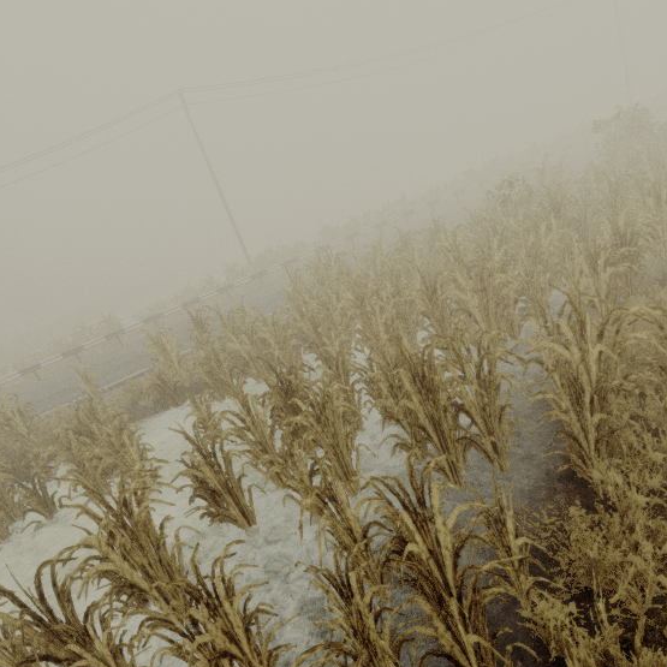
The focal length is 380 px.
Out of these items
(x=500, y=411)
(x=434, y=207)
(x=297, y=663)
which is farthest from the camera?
(x=434, y=207)

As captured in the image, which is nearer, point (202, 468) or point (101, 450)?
point (202, 468)

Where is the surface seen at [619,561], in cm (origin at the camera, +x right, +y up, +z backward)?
(211, -169, -290)

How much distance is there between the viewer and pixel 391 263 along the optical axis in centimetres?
1016

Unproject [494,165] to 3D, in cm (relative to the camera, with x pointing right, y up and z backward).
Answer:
(1137, 1192, -2764)

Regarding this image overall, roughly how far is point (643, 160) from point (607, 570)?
13.4m

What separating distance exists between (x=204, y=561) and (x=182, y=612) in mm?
1096

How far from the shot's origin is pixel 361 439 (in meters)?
6.08

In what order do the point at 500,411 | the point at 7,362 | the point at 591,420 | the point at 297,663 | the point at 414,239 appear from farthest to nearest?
1. the point at 7,362
2. the point at 414,239
3. the point at 500,411
4. the point at 591,420
5. the point at 297,663

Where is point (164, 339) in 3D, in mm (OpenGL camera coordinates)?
(-4293, -154, -9590)

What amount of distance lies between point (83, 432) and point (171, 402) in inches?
89.3

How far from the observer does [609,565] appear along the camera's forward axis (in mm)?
2738

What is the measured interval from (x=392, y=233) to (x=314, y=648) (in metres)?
22.0

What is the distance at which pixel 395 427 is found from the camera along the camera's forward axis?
6.03 metres

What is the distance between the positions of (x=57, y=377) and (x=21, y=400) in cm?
211

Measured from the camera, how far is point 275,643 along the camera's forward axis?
360 cm

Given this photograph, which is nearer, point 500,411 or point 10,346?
point 500,411

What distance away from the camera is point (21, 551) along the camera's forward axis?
6.69 meters

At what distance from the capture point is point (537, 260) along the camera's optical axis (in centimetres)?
781

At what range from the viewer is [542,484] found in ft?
13.5

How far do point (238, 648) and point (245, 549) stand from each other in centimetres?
190

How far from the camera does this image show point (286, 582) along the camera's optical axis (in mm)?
4180

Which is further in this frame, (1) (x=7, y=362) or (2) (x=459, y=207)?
(1) (x=7, y=362)
